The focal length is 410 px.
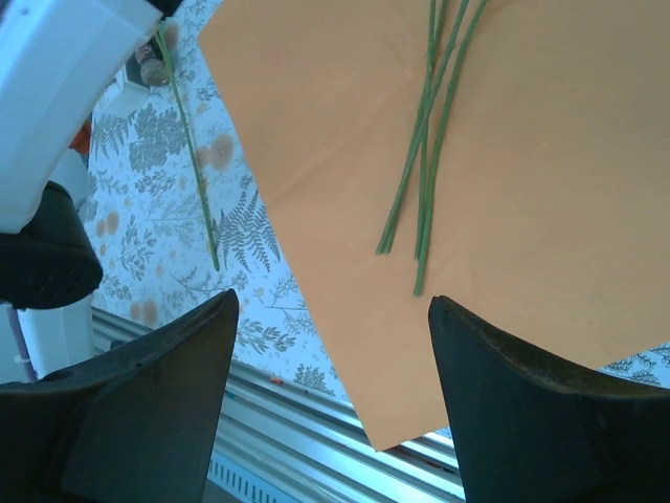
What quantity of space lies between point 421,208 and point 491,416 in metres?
0.283

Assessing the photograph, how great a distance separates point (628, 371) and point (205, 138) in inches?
20.13

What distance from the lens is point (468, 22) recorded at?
13.57 inches

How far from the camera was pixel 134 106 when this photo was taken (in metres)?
0.641

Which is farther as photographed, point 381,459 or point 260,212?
point 260,212

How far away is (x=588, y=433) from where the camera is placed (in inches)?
2.21

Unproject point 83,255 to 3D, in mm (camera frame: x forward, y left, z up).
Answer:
(307, 191, -4)

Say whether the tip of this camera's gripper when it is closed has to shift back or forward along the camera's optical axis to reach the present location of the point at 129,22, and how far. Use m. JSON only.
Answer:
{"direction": "forward", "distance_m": 0.076}

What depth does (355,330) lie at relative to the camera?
399 millimetres

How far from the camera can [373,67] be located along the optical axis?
0.397m

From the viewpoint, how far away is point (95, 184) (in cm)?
71.8

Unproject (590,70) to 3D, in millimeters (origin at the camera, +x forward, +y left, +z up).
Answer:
(293, -183, 129)

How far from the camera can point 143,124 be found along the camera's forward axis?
0.633 meters

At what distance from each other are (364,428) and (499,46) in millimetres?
354

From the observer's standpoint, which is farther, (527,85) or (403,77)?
(403,77)

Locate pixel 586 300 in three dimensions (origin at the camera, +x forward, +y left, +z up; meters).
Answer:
(0.291, -0.178, -0.036)

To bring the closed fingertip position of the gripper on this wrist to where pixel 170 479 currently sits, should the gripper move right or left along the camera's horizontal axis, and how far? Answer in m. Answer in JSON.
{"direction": "left", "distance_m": 0.036}

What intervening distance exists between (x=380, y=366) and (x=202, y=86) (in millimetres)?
429

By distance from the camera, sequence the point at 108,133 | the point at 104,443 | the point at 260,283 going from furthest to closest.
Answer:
the point at 108,133 > the point at 260,283 > the point at 104,443

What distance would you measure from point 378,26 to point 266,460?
474 mm

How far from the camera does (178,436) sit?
9.6 centimetres

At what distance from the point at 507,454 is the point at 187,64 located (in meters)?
0.622

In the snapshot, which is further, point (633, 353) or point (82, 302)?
point (82, 302)

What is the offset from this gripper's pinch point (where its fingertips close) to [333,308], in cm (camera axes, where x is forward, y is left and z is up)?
(26.6, 0.2, -4.0)

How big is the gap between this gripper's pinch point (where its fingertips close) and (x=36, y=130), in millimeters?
217

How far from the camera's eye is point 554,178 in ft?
1.002

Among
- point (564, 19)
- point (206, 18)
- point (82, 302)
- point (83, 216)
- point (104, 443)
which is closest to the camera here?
point (104, 443)
